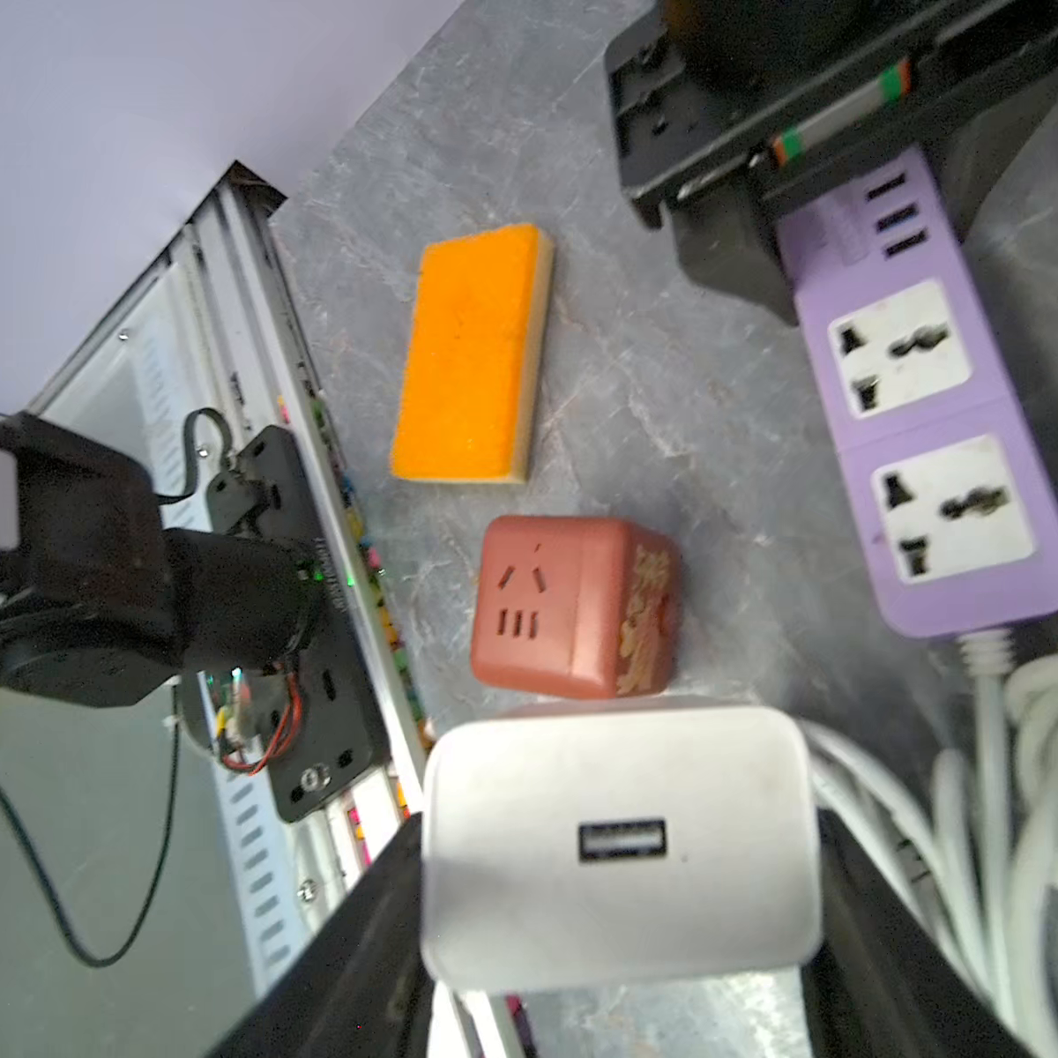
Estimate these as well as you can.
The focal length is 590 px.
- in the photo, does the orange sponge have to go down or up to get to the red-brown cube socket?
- Down
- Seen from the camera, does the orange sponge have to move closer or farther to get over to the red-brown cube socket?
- Closer
